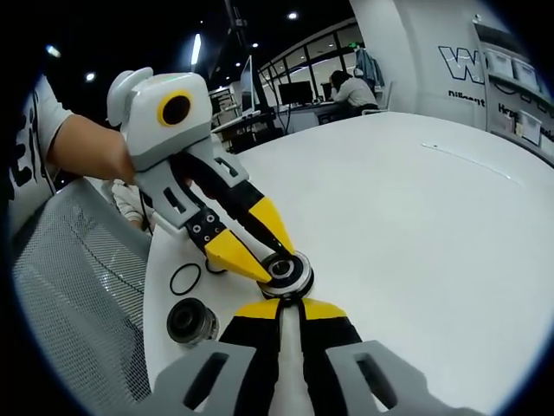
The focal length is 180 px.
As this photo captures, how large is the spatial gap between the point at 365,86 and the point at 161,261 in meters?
2.24

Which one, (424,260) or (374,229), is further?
(374,229)

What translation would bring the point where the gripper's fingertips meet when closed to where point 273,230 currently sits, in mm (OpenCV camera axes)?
(-12, -49, 8)

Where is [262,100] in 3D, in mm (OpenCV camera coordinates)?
(-96, -482, 673)

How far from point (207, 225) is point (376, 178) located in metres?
0.23

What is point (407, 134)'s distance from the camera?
398 millimetres

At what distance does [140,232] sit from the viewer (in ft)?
0.84

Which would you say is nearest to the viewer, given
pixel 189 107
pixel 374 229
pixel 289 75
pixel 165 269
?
pixel 189 107

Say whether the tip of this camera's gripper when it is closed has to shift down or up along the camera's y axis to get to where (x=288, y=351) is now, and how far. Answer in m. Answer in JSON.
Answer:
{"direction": "down", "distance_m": 0.026}

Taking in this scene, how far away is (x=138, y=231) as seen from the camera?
25.2 cm

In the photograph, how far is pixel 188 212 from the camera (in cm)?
11.3

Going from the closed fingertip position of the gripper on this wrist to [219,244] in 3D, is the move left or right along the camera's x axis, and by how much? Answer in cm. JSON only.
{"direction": "left", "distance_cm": 4.6}

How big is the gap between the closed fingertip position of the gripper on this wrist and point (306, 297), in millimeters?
12

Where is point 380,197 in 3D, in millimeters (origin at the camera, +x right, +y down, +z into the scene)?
(115, -19, 201)

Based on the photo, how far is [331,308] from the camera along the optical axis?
3.45 inches

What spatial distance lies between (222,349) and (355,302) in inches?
3.72

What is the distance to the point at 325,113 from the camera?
1.85 m

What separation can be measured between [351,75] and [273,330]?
233.6 cm

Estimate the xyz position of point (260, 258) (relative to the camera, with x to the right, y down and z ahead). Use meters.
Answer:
(-0.024, 0.043, 0.169)

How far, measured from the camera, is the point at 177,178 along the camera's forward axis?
0.386ft

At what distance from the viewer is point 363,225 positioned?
170 millimetres

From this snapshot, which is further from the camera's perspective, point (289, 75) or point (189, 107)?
point (289, 75)

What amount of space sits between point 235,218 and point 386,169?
0.788 ft

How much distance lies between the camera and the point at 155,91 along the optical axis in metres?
0.06

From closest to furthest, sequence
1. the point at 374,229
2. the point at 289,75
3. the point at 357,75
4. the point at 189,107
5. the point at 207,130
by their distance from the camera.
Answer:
the point at 189,107, the point at 207,130, the point at 374,229, the point at 357,75, the point at 289,75

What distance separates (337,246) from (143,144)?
16.7 cm
